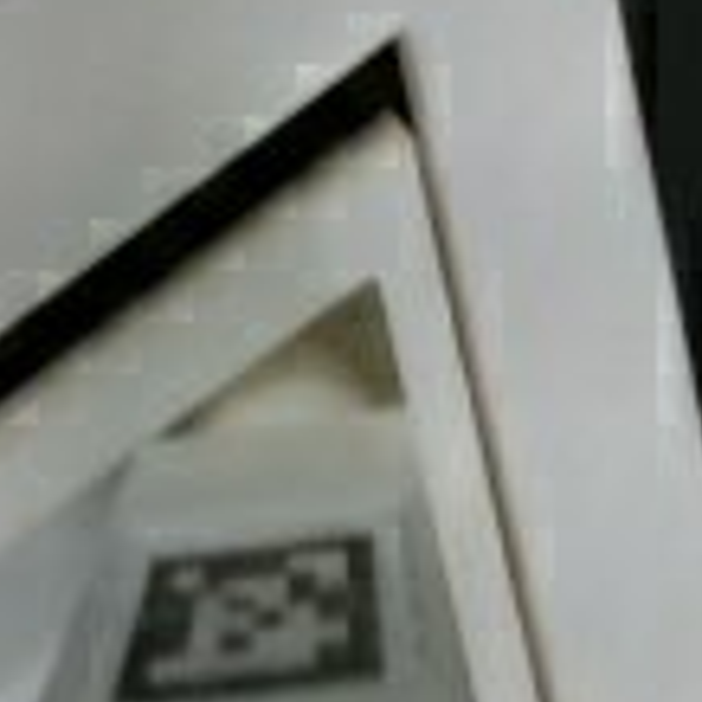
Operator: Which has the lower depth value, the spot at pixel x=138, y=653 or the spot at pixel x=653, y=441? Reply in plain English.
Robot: The spot at pixel x=138, y=653 is closest.
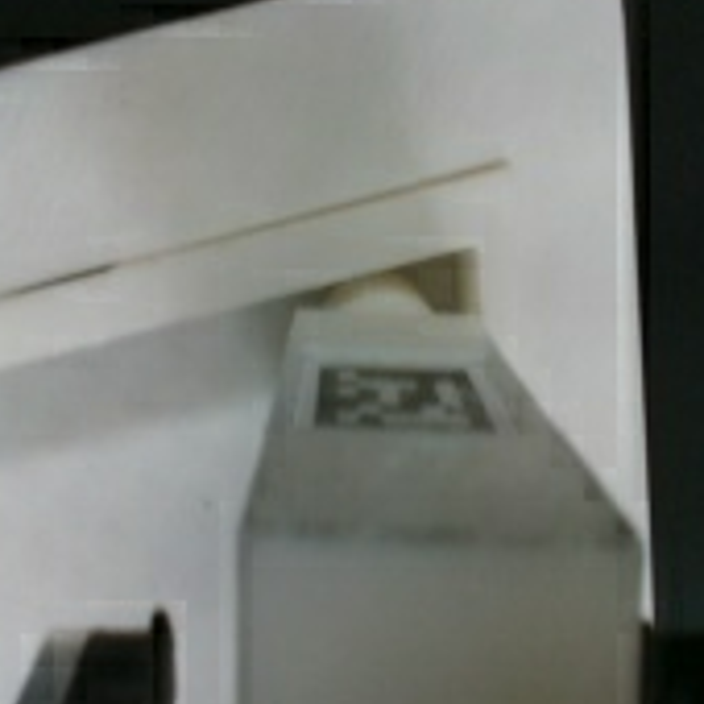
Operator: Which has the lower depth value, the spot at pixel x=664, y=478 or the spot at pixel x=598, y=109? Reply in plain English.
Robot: The spot at pixel x=598, y=109 is closest.
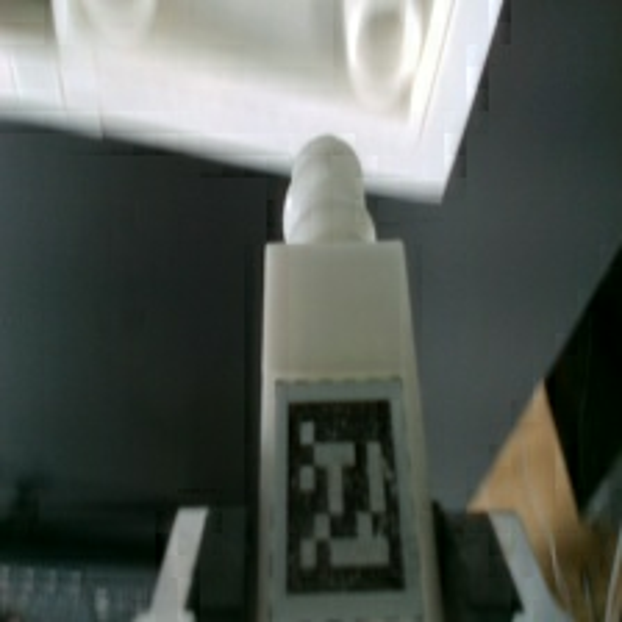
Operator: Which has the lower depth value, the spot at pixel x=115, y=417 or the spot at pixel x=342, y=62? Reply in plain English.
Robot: The spot at pixel x=342, y=62 is closest.
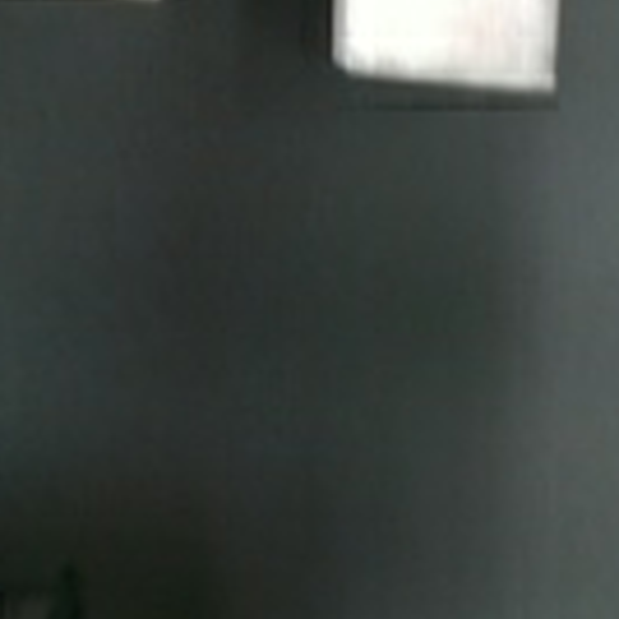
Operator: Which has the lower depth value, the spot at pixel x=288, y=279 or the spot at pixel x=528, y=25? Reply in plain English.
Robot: The spot at pixel x=528, y=25 is closest.
